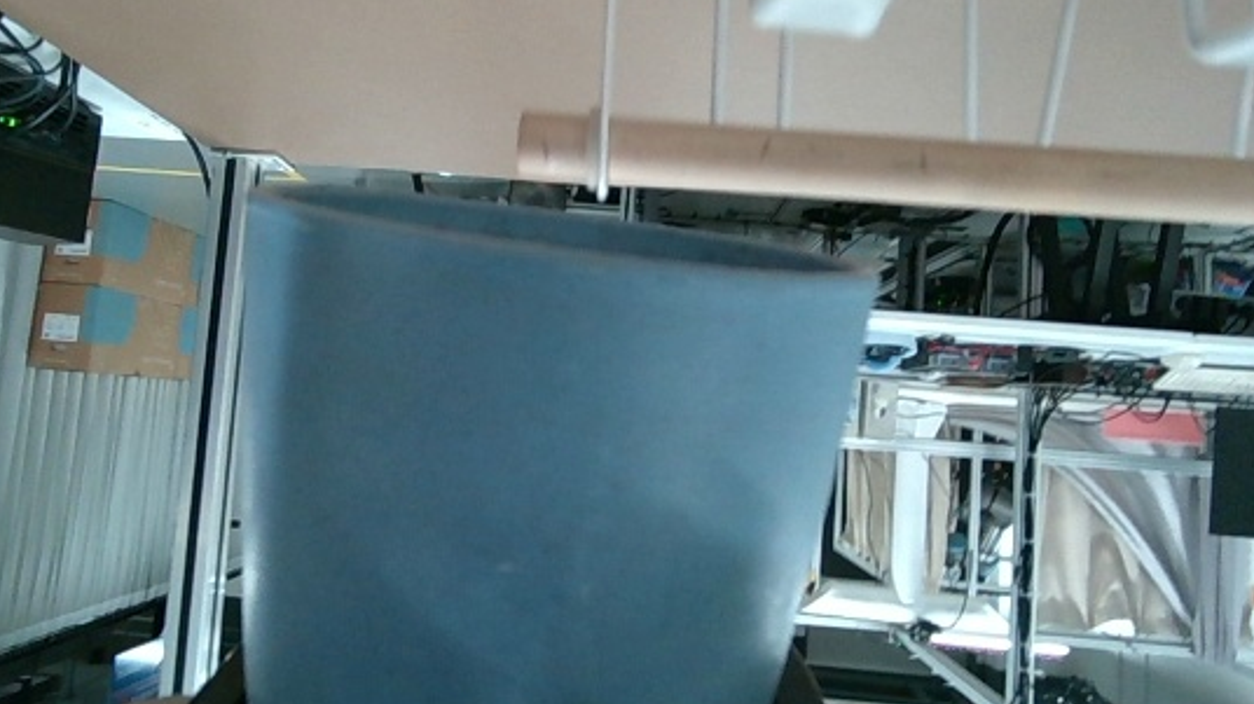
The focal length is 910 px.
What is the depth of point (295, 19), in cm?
56.3
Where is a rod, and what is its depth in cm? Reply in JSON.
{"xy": [922, 171], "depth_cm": 18.5}
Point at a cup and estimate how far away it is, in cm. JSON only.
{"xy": [550, 555], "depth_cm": 9.2}
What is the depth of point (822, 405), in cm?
10.0
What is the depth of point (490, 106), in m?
0.698
